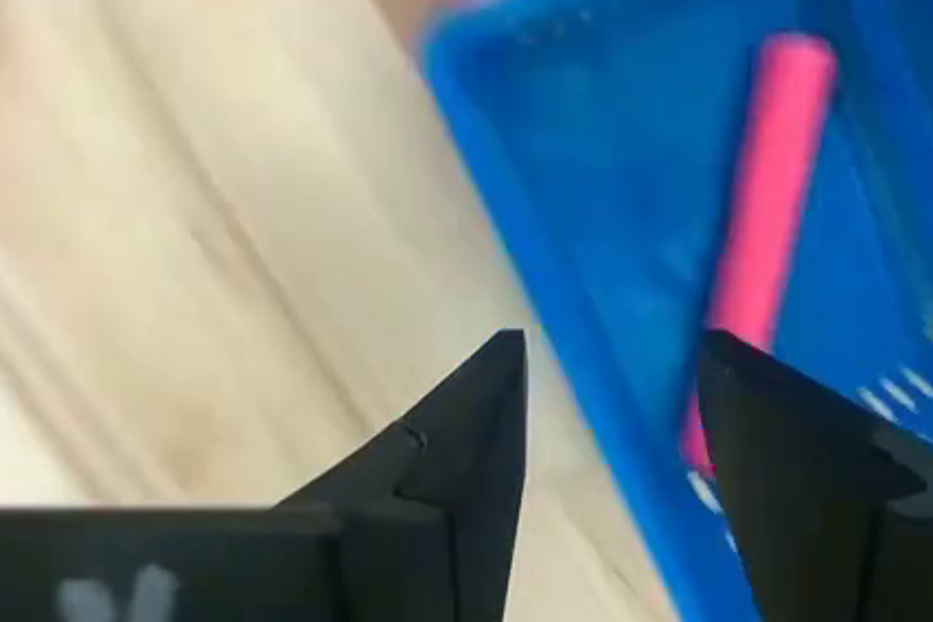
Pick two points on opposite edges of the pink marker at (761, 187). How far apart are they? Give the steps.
Real span ≈ 1.8 cm
Edges: (735, 182), (802, 197)
Span in pixels = sqrt((802 - 735)^2 + (197 - 182)^2) = 69 px
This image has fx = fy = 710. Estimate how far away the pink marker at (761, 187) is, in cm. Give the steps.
Depth = focal length * real span / span in pixels = 710 * 1.8 / 69 = 18.5 cm
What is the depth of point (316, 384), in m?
0.197
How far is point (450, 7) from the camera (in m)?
0.132
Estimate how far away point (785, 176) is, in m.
0.187
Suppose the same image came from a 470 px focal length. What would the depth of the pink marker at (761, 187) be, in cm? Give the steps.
Depth = focal length * real span / span in pixels = 470 * 1.8 / 69 = 12.3 cm
